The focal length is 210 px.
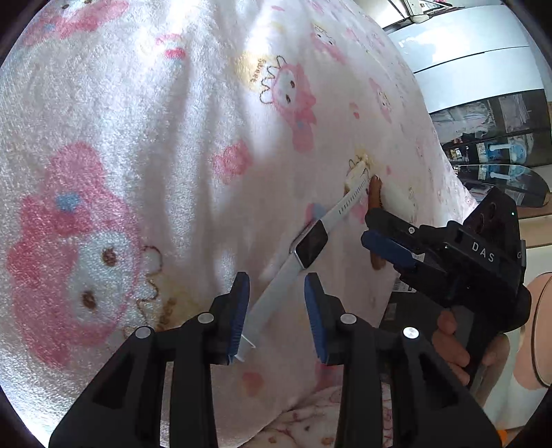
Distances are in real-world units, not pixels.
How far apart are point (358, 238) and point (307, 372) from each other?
141mm

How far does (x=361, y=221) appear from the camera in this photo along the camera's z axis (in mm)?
219

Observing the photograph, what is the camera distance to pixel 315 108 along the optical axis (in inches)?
6.92

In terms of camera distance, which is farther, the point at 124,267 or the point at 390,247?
the point at 390,247

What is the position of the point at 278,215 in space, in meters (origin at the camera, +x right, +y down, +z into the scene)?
(0.003, -0.006, 0.142)

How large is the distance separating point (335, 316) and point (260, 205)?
3.14 inches

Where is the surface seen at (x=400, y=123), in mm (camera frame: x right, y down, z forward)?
(265, -214, 355)

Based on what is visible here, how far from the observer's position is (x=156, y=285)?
8.2cm

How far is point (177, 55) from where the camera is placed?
0.09 metres

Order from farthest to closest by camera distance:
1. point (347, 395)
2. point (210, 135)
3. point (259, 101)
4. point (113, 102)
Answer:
1. point (259, 101)
2. point (210, 135)
3. point (113, 102)
4. point (347, 395)

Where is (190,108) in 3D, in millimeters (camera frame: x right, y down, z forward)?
(-47, -65, 99)

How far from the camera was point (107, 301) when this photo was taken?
0.201 ft

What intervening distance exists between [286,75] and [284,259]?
154 mm

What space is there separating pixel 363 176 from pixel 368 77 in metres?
0.23

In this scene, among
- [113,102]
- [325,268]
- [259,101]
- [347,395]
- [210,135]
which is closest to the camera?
[347,395]

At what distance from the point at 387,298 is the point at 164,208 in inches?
11.63

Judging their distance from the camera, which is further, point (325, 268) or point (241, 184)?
point (325, 268)

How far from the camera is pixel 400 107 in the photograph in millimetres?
384

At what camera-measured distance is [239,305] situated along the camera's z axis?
88 millimetres

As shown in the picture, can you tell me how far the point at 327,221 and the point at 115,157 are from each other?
6.32 inches

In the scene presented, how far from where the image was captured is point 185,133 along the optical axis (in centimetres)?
9.8

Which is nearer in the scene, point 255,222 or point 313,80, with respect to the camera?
point 255,222

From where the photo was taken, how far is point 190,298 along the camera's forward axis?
95 mm
